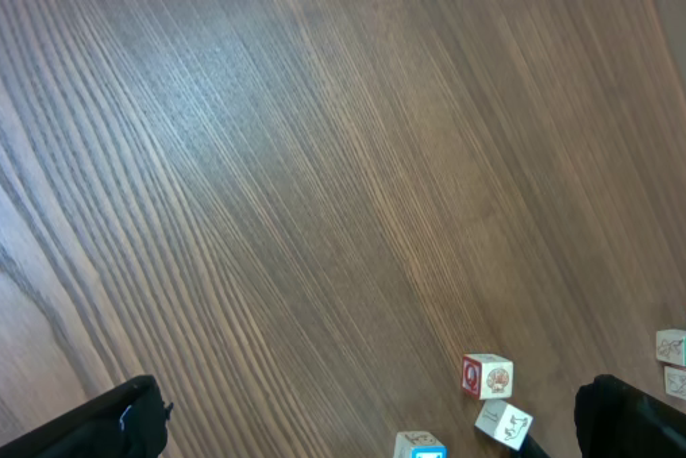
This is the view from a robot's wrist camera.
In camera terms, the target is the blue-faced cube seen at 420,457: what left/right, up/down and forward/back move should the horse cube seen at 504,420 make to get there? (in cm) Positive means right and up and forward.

-7.1, -1.7, -2.7

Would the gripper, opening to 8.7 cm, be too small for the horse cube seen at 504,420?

no

